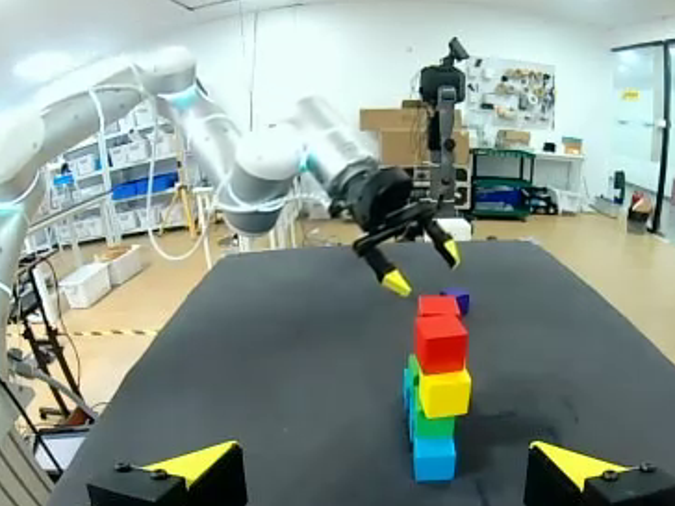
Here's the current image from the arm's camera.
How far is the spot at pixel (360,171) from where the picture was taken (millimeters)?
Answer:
552 mm
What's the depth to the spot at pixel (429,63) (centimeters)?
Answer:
399.7 cm
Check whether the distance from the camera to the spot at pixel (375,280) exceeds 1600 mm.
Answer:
no
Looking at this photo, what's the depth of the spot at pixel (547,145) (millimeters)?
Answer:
4155 mm
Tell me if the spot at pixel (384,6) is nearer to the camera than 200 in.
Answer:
yes
